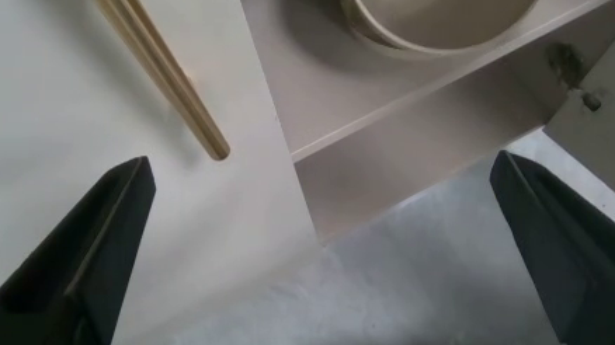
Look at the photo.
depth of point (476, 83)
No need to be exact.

0.77 m

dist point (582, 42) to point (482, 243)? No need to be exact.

0.34 m

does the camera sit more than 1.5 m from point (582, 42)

no

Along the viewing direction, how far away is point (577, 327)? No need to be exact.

0.09 m

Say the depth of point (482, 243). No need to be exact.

0.78 m

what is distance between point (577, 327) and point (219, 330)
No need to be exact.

0.71 m

